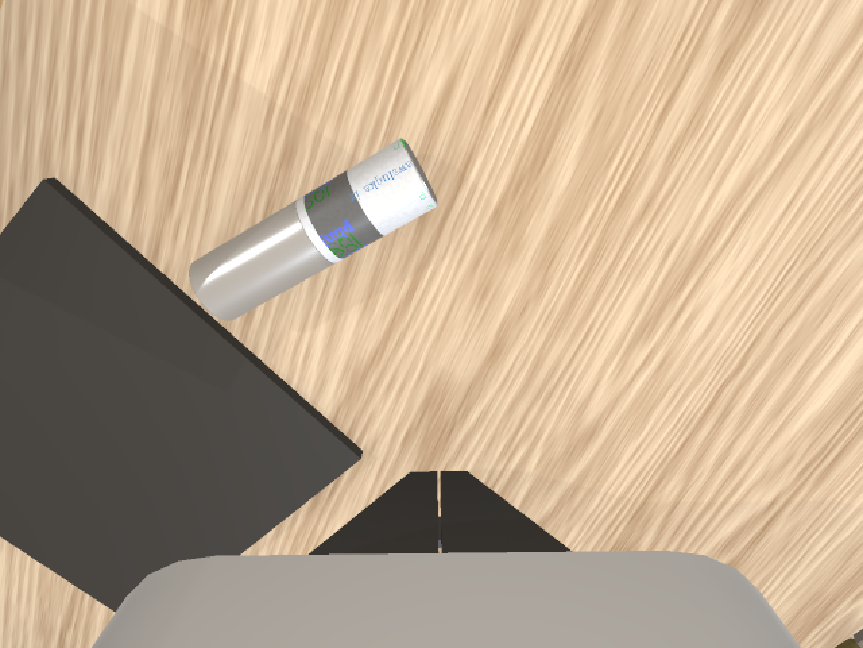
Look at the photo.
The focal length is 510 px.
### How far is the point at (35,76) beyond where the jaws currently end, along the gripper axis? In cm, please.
0.8 centimeters

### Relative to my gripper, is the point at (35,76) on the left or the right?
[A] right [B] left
B

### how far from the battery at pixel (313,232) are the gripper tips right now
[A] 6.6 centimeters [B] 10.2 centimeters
A

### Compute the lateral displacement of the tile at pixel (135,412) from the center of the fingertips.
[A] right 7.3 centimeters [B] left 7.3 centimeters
B

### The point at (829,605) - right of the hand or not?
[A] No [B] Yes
B

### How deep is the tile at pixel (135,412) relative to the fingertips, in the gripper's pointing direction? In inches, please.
0.3 inches

